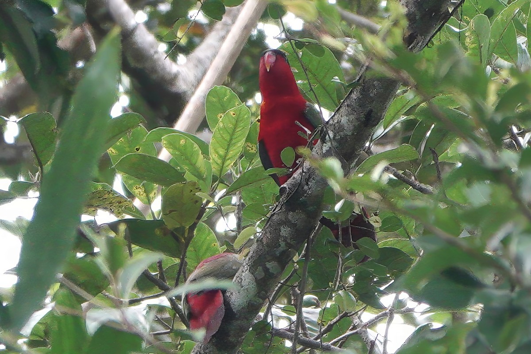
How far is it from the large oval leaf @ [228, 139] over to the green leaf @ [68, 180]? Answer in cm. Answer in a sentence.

The large oval leaf @ [228, 139] and the green leaf @ [68, 180] are 40.8 cm apart.

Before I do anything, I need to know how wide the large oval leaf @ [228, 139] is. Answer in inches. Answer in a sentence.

The large oval leaf @ [228, 139] is roughly 1.6 in across.

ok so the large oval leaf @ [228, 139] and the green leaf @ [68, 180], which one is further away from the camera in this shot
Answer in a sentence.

Comparing the large oval leaf @ [228, 139] with the green leaf @ [68, 180], the object at greater depth is the large oval leaf.

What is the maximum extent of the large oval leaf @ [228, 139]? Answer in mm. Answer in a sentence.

The overall length of the large oval leaf @ [228, 139] works out to 97 mm.

